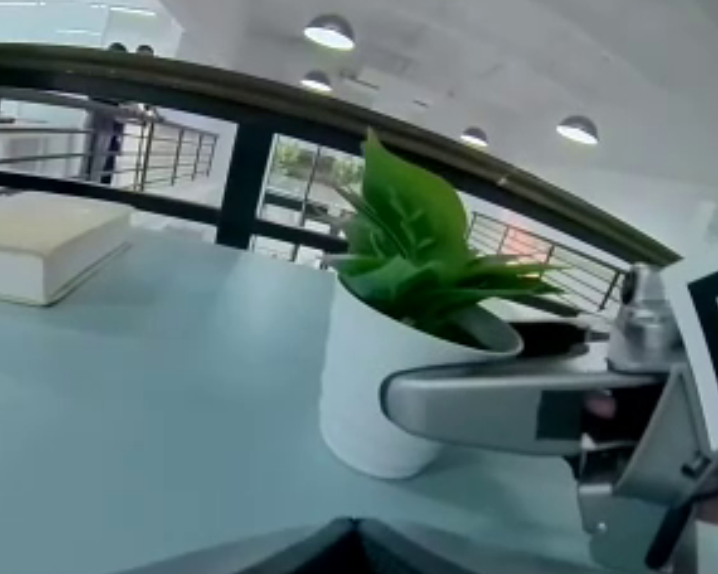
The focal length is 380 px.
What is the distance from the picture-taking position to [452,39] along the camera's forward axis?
496.5cm

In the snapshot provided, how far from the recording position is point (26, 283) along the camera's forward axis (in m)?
0.24

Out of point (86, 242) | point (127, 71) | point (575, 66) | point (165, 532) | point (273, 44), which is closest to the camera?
point (165, 532)

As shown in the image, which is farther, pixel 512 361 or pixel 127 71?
pixel 127 71

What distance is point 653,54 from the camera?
3.45 m

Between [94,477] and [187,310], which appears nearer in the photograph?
[94,477]

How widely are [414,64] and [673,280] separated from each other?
7065 millimetres

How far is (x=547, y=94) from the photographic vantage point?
544.0cm

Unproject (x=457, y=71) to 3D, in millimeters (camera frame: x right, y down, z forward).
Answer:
(1614, -3565, 5845)

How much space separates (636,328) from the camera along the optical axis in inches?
5.24

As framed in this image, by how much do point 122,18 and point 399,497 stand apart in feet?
19.06

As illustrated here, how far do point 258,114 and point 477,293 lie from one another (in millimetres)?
518

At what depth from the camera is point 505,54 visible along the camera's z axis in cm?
487.5

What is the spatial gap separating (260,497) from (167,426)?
0.222ft

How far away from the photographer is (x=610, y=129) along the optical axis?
16.650 ft

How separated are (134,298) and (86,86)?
45.8 cm

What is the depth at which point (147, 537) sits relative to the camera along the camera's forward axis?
12.2cm

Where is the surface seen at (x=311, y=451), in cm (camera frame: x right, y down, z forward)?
(-2.8, 9.6, 20.6)

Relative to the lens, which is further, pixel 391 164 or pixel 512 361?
pixel 391 164

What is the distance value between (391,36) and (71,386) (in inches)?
257.90

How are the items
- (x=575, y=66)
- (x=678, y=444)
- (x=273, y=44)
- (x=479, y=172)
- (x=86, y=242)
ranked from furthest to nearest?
1. (x=273, y=44)
2. (x=575, y=66)
3. (x=479, y=172)
4. (x=86, y=242)
5. (x=678, y=444)

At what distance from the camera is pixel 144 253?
424 mm

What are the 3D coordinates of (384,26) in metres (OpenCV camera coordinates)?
(0.393, -3.881, 5.152)
